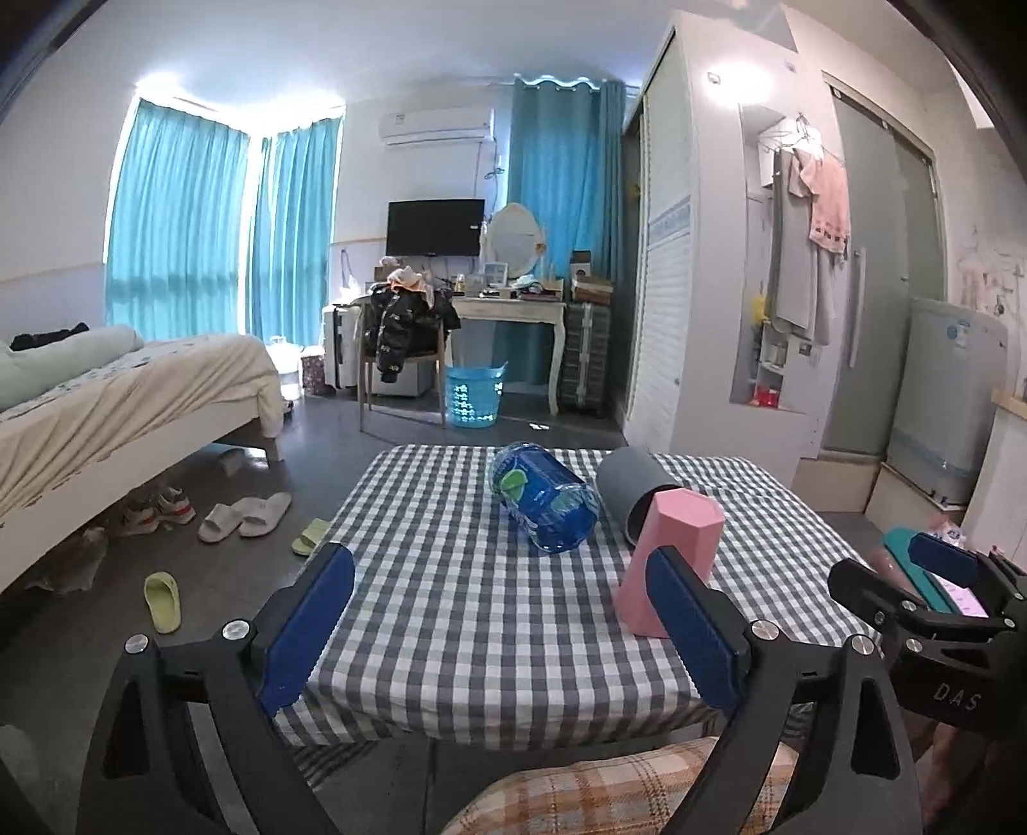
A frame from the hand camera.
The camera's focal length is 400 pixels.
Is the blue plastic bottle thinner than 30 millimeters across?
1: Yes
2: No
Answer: 2
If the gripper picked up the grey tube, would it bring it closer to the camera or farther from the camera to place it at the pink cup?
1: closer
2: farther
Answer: 1
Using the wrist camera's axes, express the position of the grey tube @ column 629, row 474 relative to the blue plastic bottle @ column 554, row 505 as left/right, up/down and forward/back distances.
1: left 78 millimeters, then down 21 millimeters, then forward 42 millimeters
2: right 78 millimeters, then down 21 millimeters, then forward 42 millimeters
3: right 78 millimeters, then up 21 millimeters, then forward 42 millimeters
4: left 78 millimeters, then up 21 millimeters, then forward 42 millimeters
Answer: 3
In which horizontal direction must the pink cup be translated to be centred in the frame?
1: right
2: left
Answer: 2
